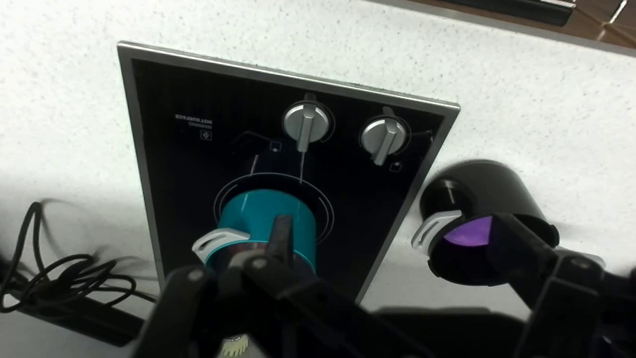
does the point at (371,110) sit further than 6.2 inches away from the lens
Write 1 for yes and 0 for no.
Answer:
1
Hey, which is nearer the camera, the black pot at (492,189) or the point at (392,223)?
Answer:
the black pot at (492,189)
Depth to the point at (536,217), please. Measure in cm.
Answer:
31.7 centimetres
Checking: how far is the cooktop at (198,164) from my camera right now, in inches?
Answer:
15.3 inches
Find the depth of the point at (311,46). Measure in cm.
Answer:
30.4 centimetres
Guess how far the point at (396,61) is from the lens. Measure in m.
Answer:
0.310 metres
